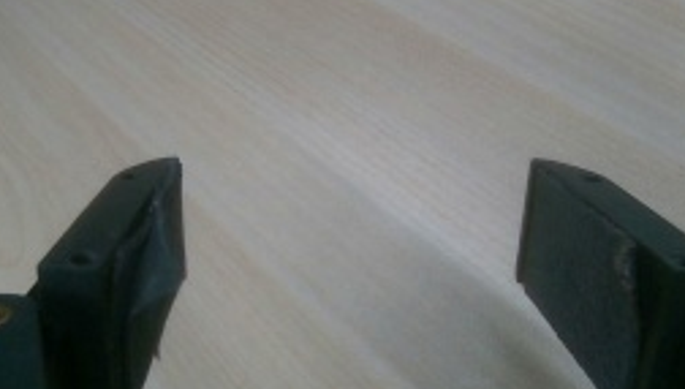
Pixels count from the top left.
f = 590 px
quick check: pixel (640, 248) or pixel (297, 229) closer to cam?
=> pixel (640, 248)
Are the camera and pixel (487, 31) separated by more than 0.3 meters? (yes/no)
=> no
I'm wondering how far pixel (313, 20) is from pixel (458, 12). In m, please. Digits only.
=> 0.044
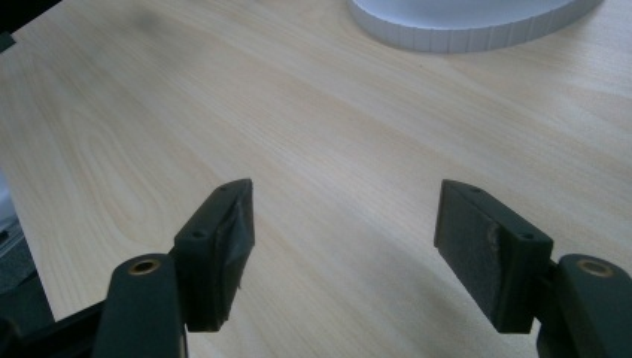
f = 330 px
quick check: pixel (117, 21) or pixel (373, 149) closer to cam?
=> pixel (373, 149)
Are the camera and pixel (534, 132) separated by more than 0.2 meters? (yes/no)
=> no
I'm wondering how far pixel (534, 132) is from pixel (513, 176). In m, please. Digits only.
=> 0.028
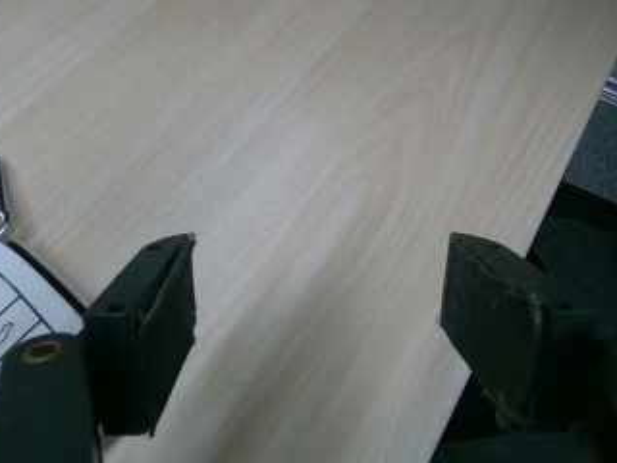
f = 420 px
quick check: pixel (378, 143) or pixel (270, 299) closer to cam?
=> pixel (270, 299)
Are the camera and pixel (74, 286) separated by more than 0.27 meters? (yes/no)
=> no
I'm wondering how far pixel (340, 64) is from pixel (270, 299). In m, please. Digits only.
=> 0.109
